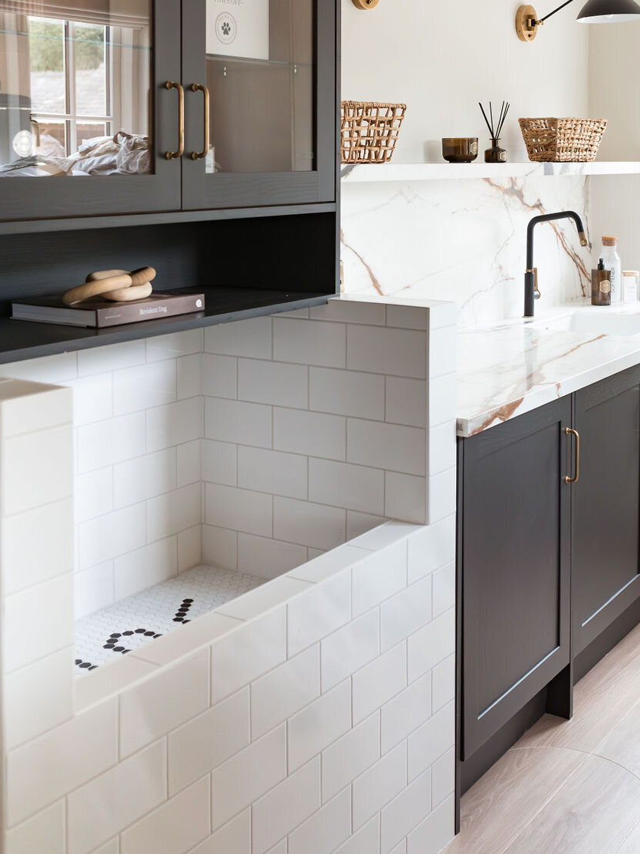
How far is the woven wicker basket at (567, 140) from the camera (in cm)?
352.0
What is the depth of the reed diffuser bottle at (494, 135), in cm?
343.2
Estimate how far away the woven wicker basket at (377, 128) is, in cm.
263.1
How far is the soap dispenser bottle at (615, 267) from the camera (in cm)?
399.6
